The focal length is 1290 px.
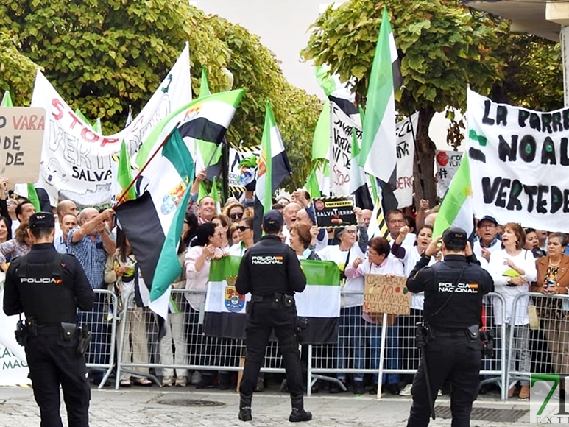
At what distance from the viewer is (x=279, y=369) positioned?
12.5 m

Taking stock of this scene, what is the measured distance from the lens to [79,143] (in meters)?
15.8

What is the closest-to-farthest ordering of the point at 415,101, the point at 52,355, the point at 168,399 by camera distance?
the point at 52,355
the point at 168,399
the point at 415,101

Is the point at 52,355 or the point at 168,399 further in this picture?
the point at 168,399

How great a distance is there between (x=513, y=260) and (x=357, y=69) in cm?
693

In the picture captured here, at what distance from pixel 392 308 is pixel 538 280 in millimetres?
1443

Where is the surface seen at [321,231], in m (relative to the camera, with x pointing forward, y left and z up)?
(13.24, -0.38, -0.19)

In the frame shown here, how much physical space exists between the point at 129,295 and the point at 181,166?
4.98 ft

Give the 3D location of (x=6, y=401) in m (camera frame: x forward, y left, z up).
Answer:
(12.03, 2.61, -1.77)

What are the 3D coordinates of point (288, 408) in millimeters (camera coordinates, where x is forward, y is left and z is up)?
(11834, -40, -1795)

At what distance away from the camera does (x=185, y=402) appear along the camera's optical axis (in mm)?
12182

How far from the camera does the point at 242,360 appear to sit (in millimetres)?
12884

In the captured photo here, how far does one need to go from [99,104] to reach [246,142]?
690cm

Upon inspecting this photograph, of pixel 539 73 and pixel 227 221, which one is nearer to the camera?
pixel 227 221

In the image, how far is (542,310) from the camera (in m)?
12.2

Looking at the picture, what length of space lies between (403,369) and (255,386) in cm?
190

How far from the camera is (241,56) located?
35449 millimetres

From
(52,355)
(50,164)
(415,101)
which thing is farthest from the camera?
(415,101)

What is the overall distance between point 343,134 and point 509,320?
506 centimetres

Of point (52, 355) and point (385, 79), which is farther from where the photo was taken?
point (385, 79)

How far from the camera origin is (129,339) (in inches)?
518

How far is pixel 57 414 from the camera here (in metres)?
8.98

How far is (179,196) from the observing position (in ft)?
40.7
